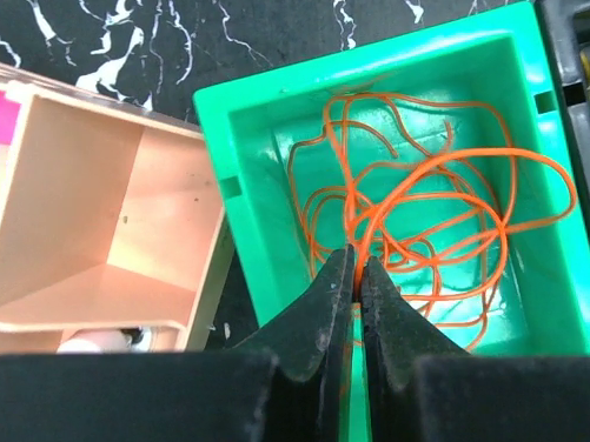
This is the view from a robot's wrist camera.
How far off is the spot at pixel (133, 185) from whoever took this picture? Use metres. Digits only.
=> 0.268
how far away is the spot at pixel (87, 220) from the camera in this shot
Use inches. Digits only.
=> 9.5
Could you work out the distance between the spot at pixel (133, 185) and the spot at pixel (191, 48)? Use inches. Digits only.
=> 2.9
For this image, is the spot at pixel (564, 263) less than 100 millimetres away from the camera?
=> no
